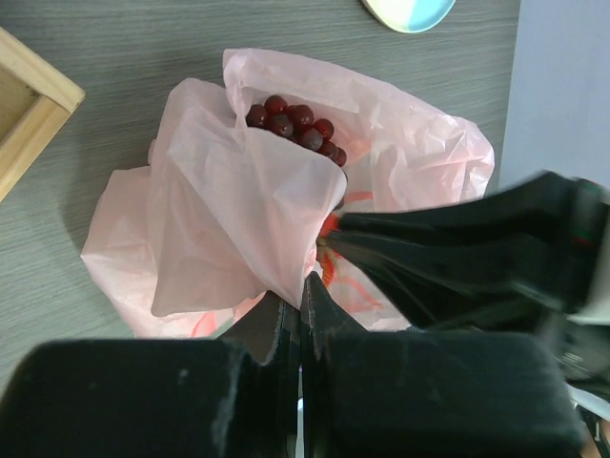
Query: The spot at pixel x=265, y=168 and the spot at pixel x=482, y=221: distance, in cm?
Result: ~10.0 cm
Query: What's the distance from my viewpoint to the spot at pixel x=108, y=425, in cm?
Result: ~2.9 cm
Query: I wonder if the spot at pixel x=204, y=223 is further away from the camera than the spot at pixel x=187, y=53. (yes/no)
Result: no
